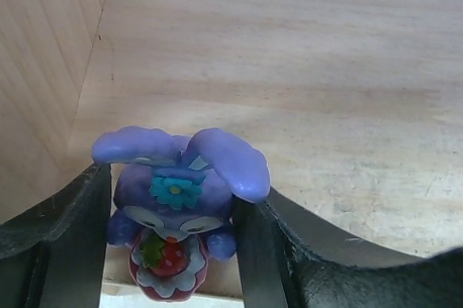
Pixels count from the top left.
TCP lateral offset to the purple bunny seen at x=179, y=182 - 0.3 cm right
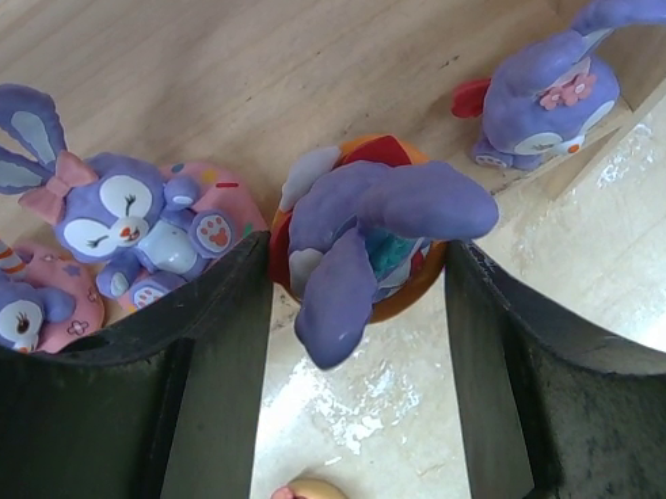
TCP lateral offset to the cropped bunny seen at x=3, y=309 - 10.9 cm left
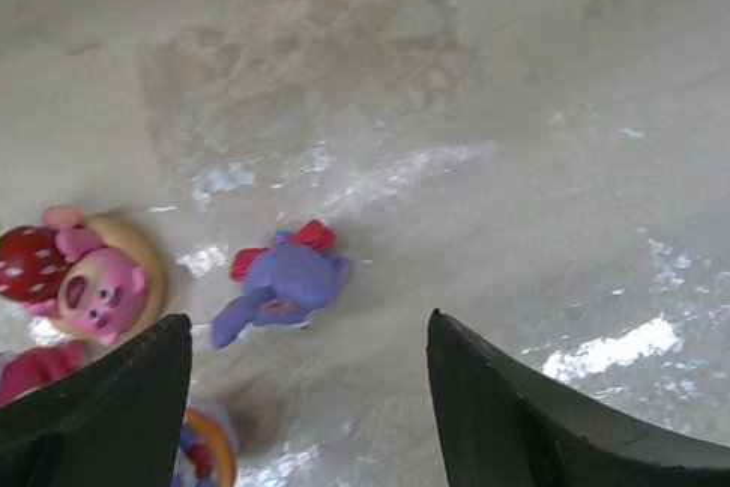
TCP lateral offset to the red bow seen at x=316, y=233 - 0.3 cm right
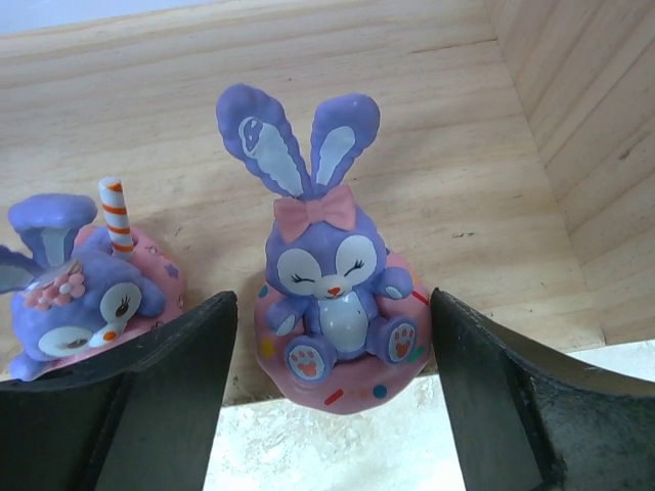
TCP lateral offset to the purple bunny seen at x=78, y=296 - 6.7 cm left
